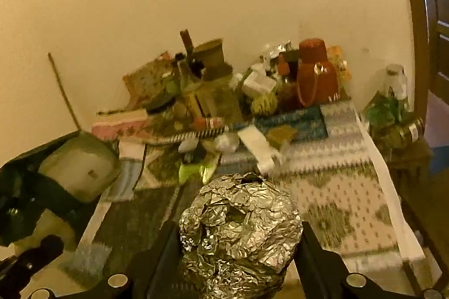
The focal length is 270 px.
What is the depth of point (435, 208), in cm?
58.0
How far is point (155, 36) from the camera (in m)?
0.845
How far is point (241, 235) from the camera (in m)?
0.102
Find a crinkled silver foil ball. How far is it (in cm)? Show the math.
Location: (241, 225)
Edge pixels: (182, 246), (299, 239)
Size in the image = √((299 - 182)² + (246 - 239)²) = 117 px
True size ≈ 4.8 cm
Depth = focal length · true size / size in the image = 270 · 4.8 / 117 = 11.1 cm
